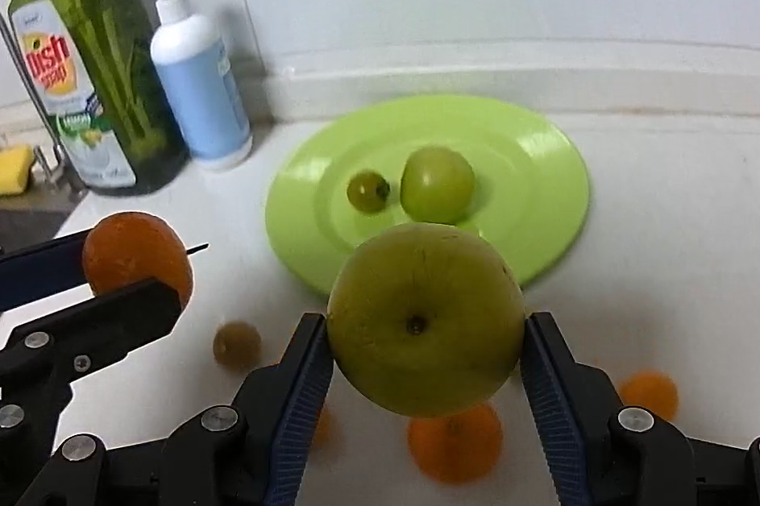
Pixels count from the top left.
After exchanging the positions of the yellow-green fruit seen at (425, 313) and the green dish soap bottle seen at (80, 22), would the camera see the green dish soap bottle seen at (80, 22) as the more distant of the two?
no
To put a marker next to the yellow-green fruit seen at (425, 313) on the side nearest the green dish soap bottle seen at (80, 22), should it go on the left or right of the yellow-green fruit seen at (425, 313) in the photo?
left
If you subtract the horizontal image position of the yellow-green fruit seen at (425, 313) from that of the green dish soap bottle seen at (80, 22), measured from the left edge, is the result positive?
no
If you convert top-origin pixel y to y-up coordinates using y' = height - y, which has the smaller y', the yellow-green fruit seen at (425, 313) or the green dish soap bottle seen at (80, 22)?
the yellow-green fruit
